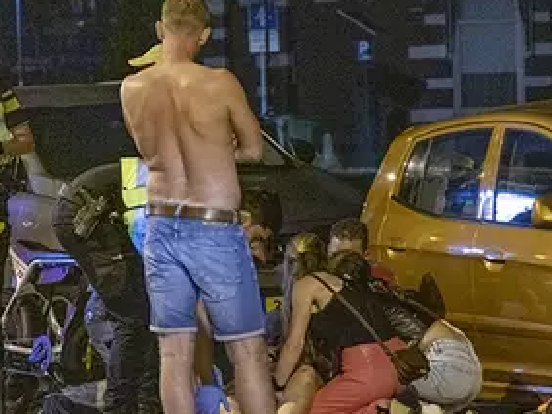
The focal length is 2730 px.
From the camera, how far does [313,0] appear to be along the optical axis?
2640 inches

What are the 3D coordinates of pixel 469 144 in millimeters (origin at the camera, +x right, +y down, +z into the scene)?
(977, -314, 13774)

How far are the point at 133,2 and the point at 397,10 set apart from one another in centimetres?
2570

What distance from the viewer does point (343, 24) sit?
66729mm

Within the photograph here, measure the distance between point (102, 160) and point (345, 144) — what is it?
5004 centimetres

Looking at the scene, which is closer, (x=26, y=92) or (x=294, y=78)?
(x=26, y=92)

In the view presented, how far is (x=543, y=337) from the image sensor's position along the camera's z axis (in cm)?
1276

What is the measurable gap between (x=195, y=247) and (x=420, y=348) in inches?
79.1

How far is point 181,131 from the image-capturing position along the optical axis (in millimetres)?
10751

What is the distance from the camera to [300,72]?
223ft

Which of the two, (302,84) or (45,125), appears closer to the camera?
(45,125)

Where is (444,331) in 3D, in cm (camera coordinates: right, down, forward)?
(77, 57, 1251)

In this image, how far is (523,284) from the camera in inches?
506

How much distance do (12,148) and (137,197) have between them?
1.24 m

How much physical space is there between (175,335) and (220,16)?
196ft

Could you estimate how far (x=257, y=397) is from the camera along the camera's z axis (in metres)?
10.7

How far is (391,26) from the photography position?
2579 inches

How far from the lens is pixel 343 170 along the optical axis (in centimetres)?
6241

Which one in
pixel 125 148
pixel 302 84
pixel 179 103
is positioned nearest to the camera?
pixel 179 103

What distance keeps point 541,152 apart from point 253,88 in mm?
56779

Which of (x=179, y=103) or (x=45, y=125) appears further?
(x=45, y=125)

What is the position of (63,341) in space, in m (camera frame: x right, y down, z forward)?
(-1.10, 0.69, 14.15)

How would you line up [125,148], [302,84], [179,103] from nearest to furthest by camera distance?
[179,103] → [125,148] → [302,84]
